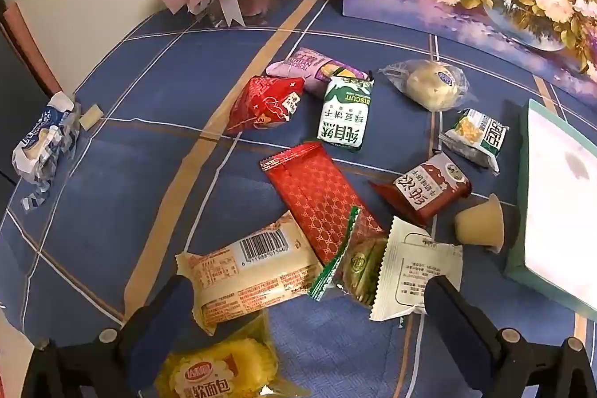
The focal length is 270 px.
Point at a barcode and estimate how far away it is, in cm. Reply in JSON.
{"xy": [262, 244], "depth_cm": 18.4}
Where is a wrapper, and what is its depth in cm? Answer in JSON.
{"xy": [238, 370], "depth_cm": 13.3}
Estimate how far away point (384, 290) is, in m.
0.15
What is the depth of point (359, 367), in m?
0.17
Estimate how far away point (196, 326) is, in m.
0.18
